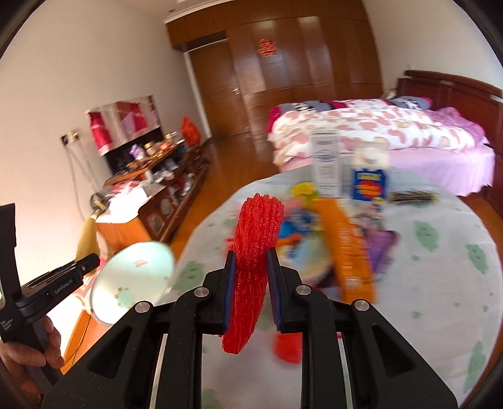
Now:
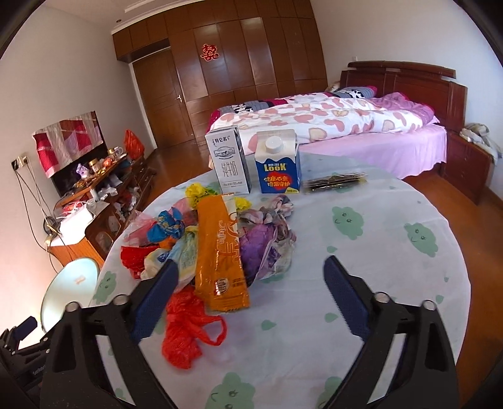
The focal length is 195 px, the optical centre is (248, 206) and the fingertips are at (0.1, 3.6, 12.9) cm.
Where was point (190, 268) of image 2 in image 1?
[320, 265]
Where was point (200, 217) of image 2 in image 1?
[324, 218]
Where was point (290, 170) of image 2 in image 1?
[382, 181]
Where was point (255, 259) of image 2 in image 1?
[374, 261]
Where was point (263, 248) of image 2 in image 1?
[383, 252]
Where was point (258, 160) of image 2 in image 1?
[354, 168]
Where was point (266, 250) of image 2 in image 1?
[384, 254]
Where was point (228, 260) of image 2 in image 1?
[356, 261]
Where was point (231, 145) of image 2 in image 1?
[333, 149]
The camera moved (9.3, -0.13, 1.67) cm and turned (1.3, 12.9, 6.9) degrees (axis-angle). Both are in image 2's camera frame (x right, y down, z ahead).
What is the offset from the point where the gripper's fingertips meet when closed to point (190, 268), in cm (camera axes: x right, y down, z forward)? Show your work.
Same point in image 1: (320, 265)
Lens distortion: too large to triangulate
Depth ≈ 17.9 cm
Right of the camera ≈ -5.8 cm
Down from the camera ≈ 6.1 cm
From the fingertips = (right, down, depth) − fingertips = (-5.8, 6.1, 17.9) − (0.1, 3.6, 12.9) = (-5.9, 2.5, 5.0) cm
Would the fingertips close on that exact spot? no
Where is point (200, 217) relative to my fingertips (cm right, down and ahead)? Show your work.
Same point in image 1: (324, 218)
Lens distortion: small
Without the rotation = (324, 218) rotated by (-1.3, -12.9, -6.9) degrees = (278, 215)
Disparity in x = 278 − 200 = 78 px
Pixels from centre = 278 − 248 = 30 px
Depth = (focal length × move right − pixels from centre × move ahead) / disparity = (195 × 9.3 − 30 × 1.67) / 78 = (1813.5 − 50.1) / 78 = 1763.4 / 78 = 22.6 cm
Right of the camera ≈ -5.8 cm
Down from the camera ≈ 1.3 cm
From the fingertips = (right, down, depth) − fingertips = (-5.8, 1.3, 22.6) − (0.1, 3.6, 12.9) = (-5.9, -2.3, 9.7) cm
Would the fingertips close on that exact spot? no
